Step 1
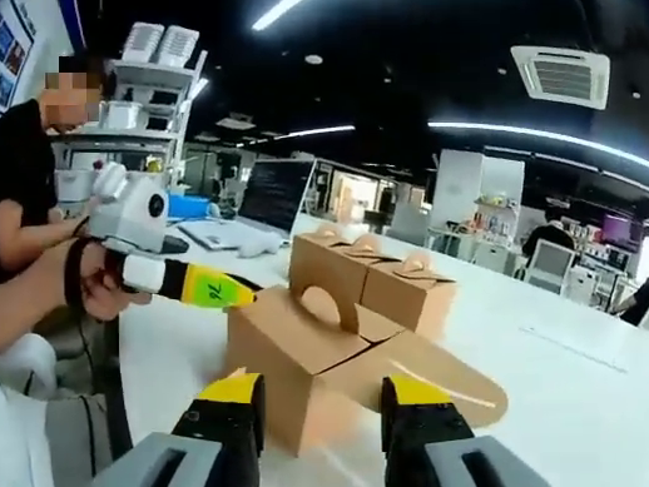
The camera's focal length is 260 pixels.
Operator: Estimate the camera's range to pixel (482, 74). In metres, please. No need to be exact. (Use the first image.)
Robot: about 2.1 m
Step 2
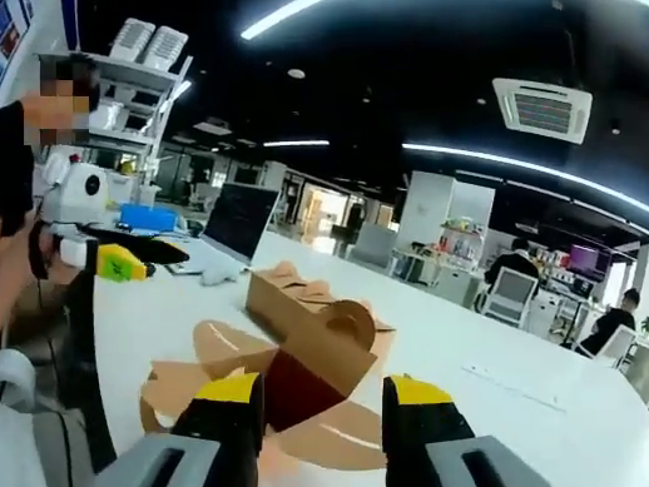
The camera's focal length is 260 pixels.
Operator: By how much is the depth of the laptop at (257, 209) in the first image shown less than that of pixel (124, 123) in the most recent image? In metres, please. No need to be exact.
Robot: 1.4 m
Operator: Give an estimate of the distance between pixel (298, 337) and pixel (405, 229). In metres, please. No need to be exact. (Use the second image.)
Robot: about 5.2 m
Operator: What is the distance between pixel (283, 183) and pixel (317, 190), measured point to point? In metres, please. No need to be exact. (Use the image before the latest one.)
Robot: about 4.6 m
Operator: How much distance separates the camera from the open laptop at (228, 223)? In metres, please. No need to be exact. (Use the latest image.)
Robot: about 0.9 m
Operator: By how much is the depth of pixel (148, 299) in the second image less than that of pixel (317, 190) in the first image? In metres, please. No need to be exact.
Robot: 4.9 m
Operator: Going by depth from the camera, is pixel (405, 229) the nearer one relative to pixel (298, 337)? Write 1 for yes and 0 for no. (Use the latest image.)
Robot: 0
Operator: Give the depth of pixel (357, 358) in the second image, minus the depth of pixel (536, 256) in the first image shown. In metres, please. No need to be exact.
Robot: -1.7 m
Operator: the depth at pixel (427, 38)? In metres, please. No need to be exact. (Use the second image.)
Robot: about 1.7 m
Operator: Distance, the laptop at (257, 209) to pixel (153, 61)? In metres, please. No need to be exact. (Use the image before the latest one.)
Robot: about 1.9 m
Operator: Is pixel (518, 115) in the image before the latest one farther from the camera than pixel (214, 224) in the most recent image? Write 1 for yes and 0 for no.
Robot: 1
